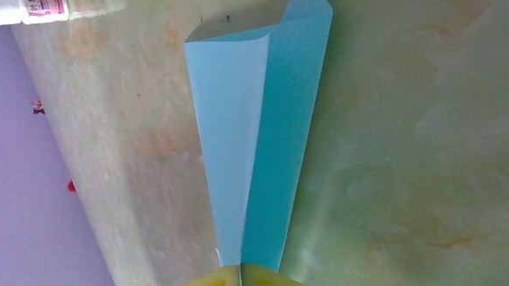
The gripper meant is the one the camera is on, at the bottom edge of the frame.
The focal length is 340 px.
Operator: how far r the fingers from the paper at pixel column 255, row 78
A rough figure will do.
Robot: 6 cm
